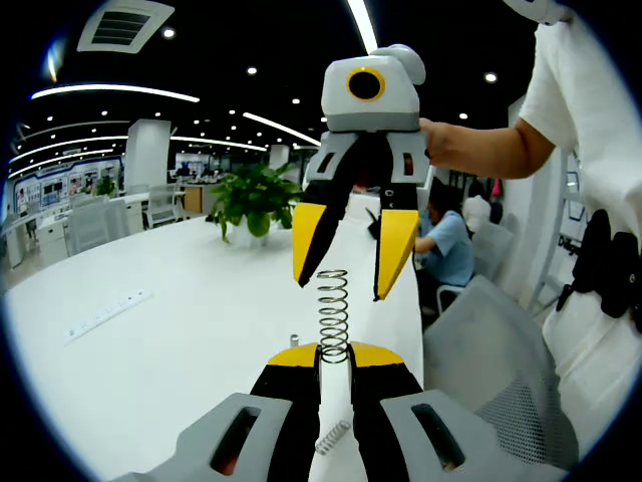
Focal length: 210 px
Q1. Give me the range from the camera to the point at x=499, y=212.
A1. 2085mm

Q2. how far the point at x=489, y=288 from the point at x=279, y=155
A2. 6138mm

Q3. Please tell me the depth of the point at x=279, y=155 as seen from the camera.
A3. 5557mm

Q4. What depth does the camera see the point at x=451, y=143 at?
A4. 205mm

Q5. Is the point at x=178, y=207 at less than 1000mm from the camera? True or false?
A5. False

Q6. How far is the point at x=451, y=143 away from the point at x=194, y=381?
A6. 465mm

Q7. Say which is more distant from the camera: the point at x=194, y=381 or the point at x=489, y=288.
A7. The point at x=489, y=288

